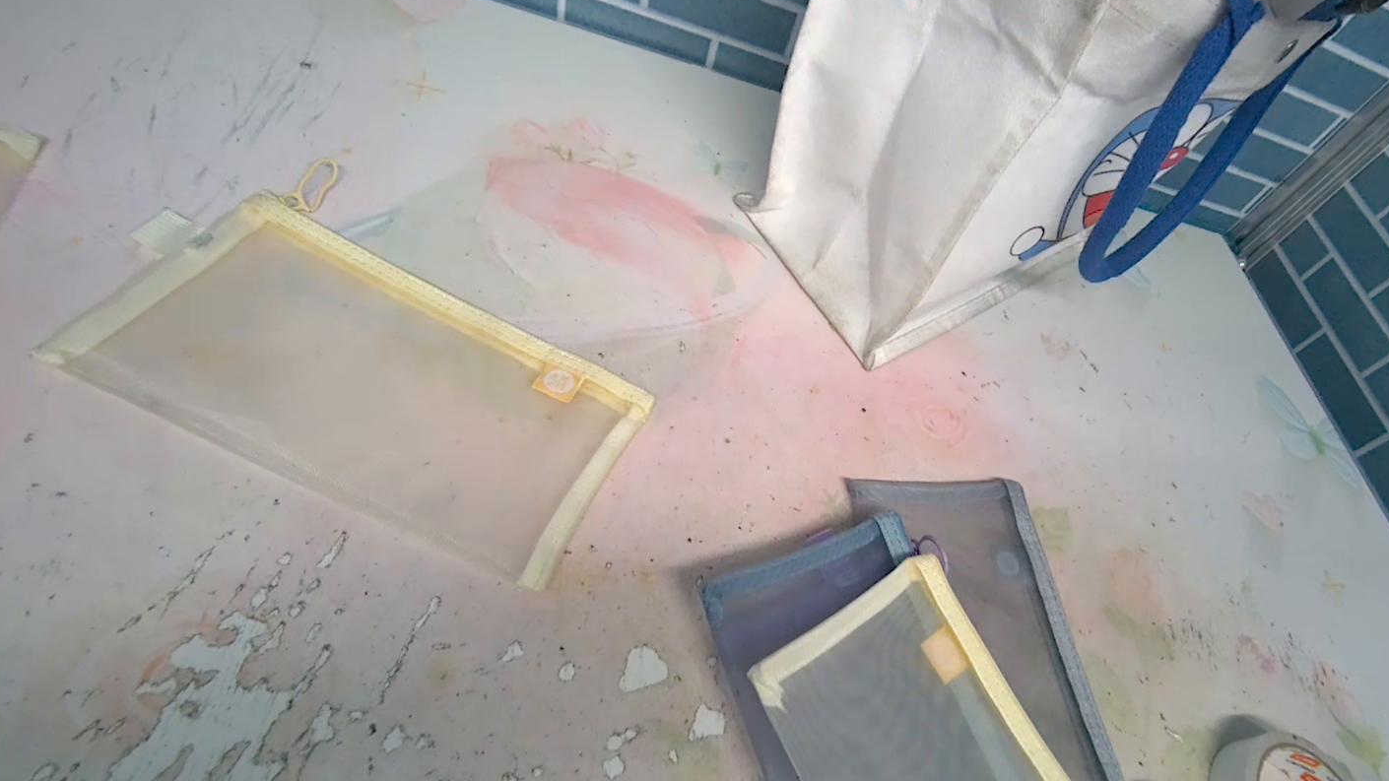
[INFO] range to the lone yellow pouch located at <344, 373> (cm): 30.7
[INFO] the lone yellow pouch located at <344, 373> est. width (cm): 11.6
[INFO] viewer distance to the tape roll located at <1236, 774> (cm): 35.2
